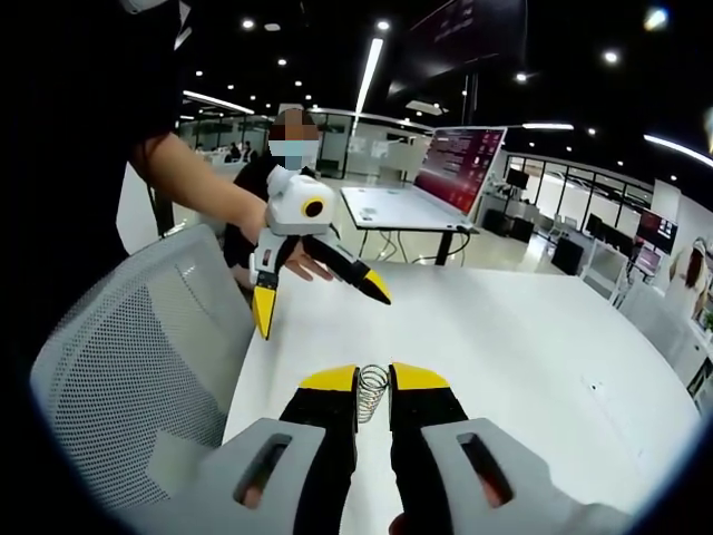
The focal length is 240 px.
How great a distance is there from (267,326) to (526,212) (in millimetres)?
5856

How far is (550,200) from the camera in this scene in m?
4.453

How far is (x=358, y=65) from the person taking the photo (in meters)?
3.263

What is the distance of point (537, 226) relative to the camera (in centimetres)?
471.1

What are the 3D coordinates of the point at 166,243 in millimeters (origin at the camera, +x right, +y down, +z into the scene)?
(-229, -23, 200)

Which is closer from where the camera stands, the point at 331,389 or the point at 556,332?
the point at 331,389

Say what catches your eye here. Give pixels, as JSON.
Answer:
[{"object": "grey mesh chair", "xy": [124, 369]}]

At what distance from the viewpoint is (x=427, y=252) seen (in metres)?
2.855

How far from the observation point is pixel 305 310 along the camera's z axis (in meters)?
0.390

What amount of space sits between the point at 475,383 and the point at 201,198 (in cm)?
46.9

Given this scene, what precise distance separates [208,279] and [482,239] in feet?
14.744

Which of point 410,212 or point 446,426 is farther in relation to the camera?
point 410,212

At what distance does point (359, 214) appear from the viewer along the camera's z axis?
0.470 metres

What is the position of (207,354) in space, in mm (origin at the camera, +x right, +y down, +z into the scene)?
(-193, 111, 226)

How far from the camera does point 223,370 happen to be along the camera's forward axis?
0.785ft

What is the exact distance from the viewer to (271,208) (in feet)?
0.840

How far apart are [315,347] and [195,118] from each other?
6.973 meters

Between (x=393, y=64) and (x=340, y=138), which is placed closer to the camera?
(x=393, y=64)
